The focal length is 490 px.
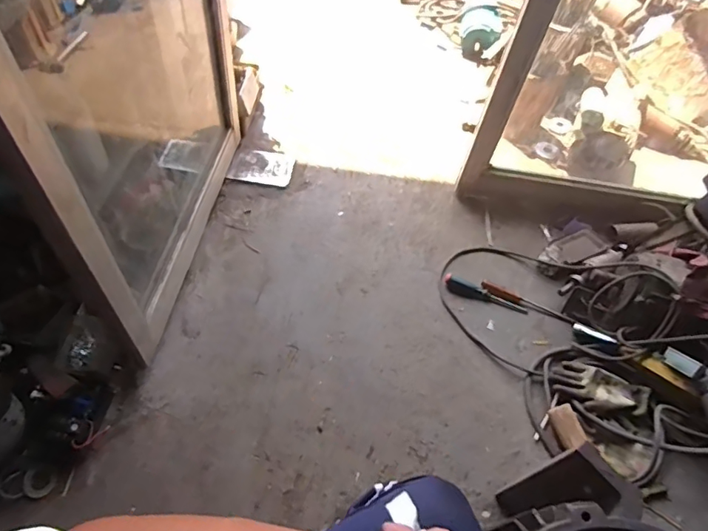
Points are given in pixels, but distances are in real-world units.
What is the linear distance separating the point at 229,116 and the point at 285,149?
222 mm

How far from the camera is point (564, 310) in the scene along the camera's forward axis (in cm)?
125.6

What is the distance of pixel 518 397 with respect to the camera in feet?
3.692

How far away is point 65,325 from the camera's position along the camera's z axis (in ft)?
3.393

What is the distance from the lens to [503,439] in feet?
3.503

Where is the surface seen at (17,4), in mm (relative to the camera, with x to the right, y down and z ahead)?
(-1171, -909, 1595)

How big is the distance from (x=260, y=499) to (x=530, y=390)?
2.068 ft

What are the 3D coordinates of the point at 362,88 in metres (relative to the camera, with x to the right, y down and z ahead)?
(0.030, -0.673, 1.861)

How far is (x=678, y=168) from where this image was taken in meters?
1.726

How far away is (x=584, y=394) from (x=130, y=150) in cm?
115.4

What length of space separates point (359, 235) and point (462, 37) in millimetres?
1106

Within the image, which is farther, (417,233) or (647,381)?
(417,233)

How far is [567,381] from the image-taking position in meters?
1.134

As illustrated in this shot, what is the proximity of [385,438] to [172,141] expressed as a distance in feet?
3.496

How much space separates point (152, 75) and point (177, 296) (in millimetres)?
730

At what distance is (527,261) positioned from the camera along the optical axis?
1.348m

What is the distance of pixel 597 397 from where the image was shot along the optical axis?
111.2cm

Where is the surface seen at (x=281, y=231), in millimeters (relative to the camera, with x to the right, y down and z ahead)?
(-204, -94, 1343)

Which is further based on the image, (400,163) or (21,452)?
(400,163)

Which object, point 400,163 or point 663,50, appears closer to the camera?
point 400,163

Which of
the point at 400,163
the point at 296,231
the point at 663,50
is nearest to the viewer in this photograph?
the point at 296,231

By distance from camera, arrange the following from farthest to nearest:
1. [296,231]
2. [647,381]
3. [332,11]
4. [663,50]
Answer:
1. [332,11]
2. [663,50]
3. [296,231]
4. [647,381]

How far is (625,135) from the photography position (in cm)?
144.1
